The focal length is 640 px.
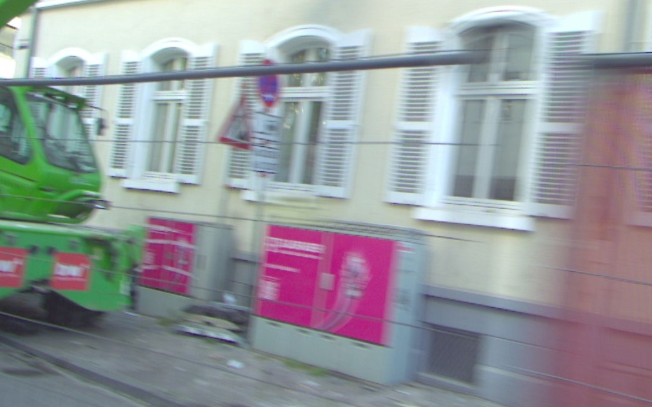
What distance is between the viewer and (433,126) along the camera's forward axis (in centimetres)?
716

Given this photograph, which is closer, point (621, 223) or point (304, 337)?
point (621, 223)

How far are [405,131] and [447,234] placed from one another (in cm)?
127

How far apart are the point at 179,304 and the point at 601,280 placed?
8.18 metres

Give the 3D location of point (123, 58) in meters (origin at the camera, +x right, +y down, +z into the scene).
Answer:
(-3.26, -2.28, 11.34)

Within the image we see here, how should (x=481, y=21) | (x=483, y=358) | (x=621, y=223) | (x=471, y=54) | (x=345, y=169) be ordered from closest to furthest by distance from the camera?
(x=621, y=223) → (x=481, y=21) → (x=471, y=54) → (x=483, y=358) → (x=345, y=169)

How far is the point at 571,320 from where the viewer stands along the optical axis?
577 centimetres

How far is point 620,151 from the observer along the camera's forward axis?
1489 mm

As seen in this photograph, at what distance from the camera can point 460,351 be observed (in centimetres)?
672

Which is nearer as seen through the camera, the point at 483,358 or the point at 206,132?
the point at 483,358

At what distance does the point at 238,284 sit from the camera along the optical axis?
8.91 m

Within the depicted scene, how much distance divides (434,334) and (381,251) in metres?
1.14

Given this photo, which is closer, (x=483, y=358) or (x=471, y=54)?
(x=471, y=54)

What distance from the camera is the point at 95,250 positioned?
781 centimetres

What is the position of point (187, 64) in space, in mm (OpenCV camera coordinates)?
(-2123, -2108, 10737)

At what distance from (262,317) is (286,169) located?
218cm

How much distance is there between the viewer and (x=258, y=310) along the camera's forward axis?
25.4ft

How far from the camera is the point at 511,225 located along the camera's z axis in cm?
634

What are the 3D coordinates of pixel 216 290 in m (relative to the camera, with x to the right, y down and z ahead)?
(-1.42, 1.12, 8.77)

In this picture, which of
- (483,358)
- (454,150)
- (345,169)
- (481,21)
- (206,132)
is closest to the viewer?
(481,21)

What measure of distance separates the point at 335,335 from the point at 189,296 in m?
2.77

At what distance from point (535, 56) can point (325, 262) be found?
5625 mm

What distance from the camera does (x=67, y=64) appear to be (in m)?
12.8
